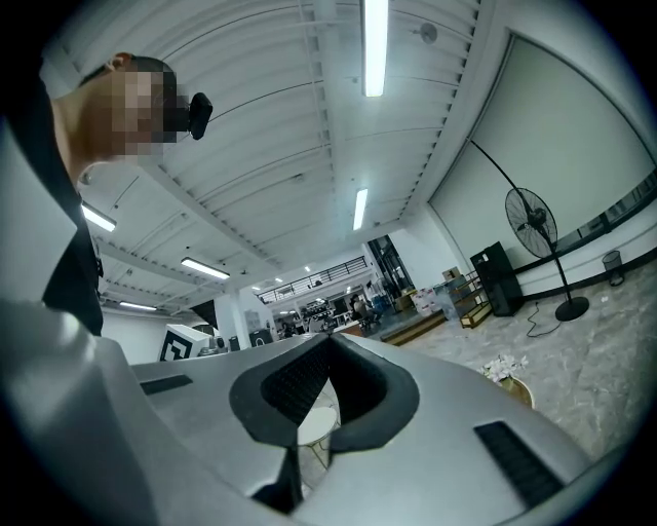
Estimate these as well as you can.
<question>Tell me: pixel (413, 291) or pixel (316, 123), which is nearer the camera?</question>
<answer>That would be pixel (316, 123).</answer>
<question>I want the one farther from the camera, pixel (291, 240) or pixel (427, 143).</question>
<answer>My answer is pixel (291, 240).</answer>
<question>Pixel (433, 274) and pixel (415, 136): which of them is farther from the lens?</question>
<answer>That would be pixel (433, 274).</answer>
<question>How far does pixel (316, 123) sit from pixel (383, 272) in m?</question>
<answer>Just about 6.03 m.</answer>
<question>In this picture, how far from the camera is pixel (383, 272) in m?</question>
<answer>Its depth is about 6.48 m.</answer>
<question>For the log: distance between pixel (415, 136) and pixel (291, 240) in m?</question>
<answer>The distance is about 3.19 m.</answer>
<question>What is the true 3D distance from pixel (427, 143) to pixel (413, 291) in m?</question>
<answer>~4.72 m</answer>
